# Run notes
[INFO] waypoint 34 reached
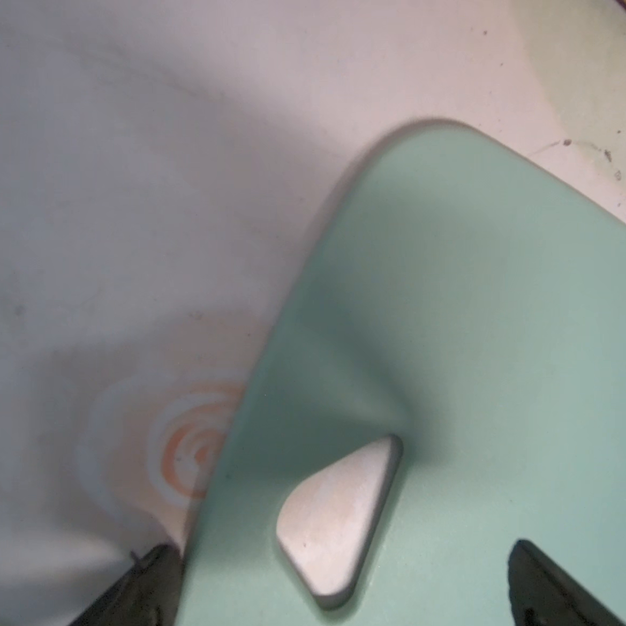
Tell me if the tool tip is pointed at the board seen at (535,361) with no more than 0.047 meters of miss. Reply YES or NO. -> NO
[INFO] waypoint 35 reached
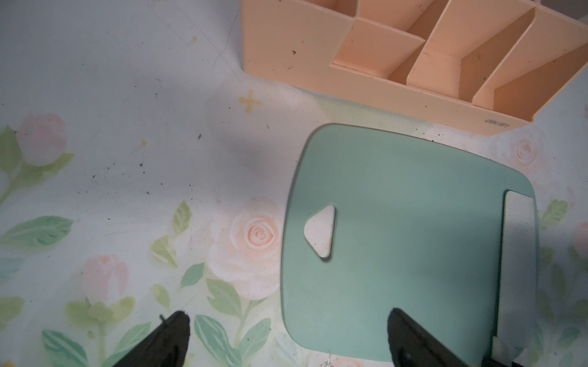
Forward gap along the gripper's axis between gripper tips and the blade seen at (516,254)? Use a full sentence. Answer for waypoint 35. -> For the fingertips to be even with the blade seen at (516,254), the arm must advance 0.15 meters.
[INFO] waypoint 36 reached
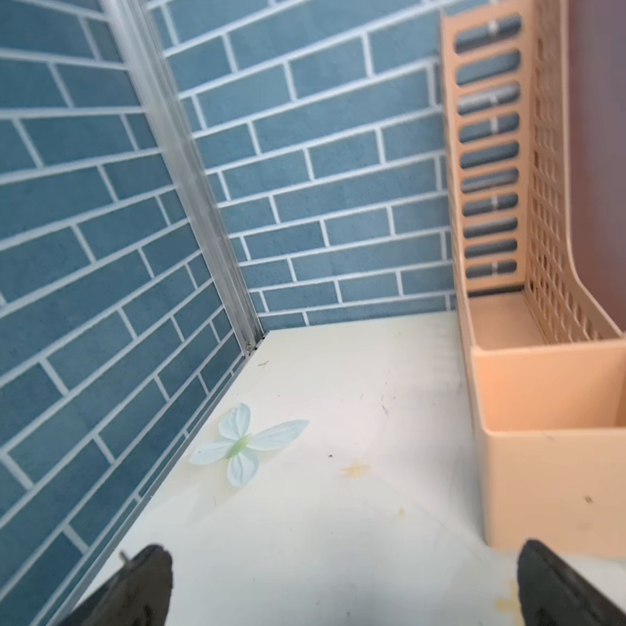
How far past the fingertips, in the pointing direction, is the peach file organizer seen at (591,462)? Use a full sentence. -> The forward distance from the fingertips along the approach axis to the peach file organizer seen at (591,462) is 0.05 meters.
